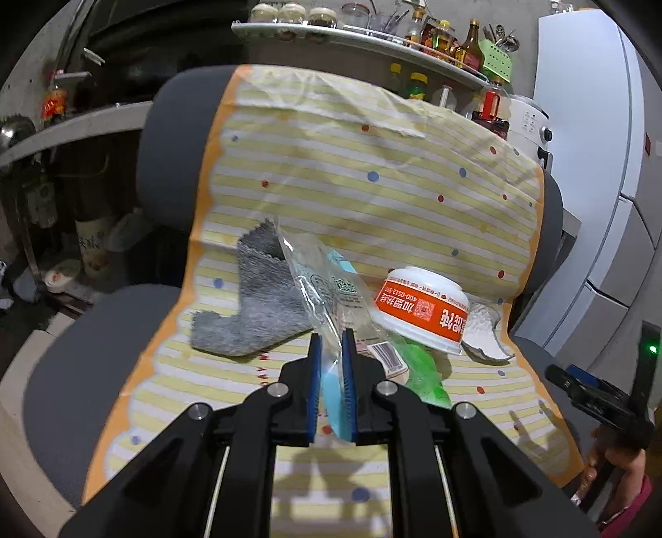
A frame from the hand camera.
The striped cloth at (371, 198) and the surface at (328, 291) sit about 190 mm from each other.
The striped cloth at (371, 198) has a depth from the camera of 314 mm.
The camera sees the grey sock at (256, 305) at a depth of 310 mm.
Measured from the camera, the surface at (517, 415) is 241 mm away.
